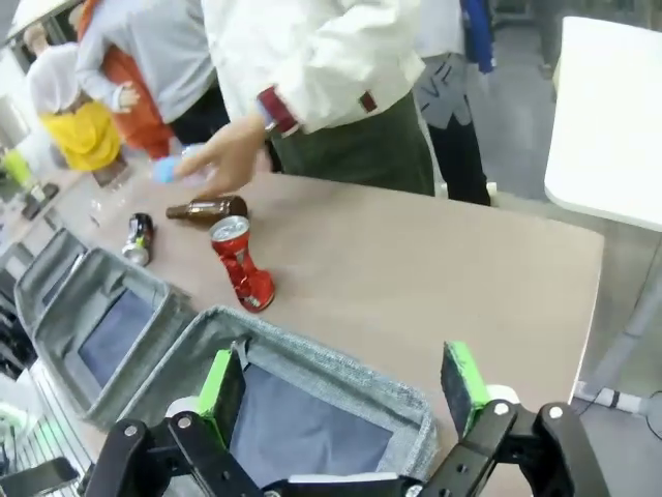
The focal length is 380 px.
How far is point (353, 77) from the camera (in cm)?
46.4
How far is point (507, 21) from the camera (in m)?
2.60
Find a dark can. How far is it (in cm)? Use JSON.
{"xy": [143, 238], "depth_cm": 67.7}
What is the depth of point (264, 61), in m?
0.55
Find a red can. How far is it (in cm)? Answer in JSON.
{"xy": [231, 233], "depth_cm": 44.4}
